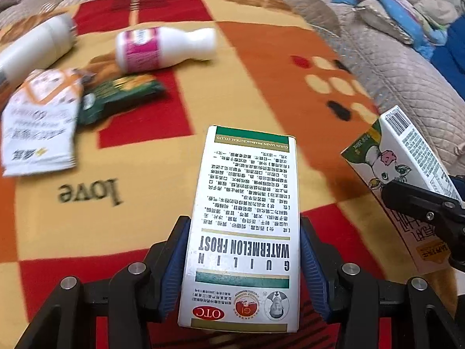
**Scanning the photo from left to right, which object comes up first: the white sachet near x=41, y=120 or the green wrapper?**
the white sachet

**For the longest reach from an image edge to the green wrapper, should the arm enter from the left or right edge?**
right

